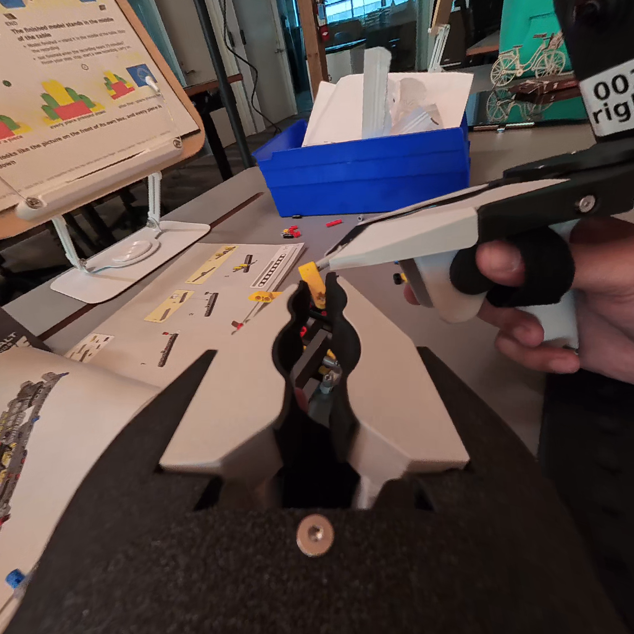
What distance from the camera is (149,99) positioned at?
42.4 centimetres

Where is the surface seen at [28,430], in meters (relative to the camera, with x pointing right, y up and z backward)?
(-0.217, -0.086, -0.232)

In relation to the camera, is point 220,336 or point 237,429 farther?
point 220,336

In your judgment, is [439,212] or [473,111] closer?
[439,212]

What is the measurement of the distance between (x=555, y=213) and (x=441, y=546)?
124 mm

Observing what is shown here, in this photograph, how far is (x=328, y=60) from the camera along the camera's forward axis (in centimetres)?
443.2

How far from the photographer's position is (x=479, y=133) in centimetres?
64.8

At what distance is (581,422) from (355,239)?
16.4cm

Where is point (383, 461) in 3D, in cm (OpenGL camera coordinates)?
(1.5, -3.2, -6.6)

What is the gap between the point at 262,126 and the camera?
16.300 ft

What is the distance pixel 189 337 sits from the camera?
0.321m

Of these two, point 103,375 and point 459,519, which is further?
point 103,375

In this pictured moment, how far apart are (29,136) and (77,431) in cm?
32.9

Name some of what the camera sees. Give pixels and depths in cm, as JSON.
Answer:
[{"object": "blue plastic bin", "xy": [365, 176], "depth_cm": 42.3}, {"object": "open instruction booklet", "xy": [207, 304], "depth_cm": 36.1}]

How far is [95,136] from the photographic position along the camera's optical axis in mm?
378

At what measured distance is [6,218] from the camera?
323 mm

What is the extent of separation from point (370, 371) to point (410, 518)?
0.040 m

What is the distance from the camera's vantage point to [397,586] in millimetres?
43
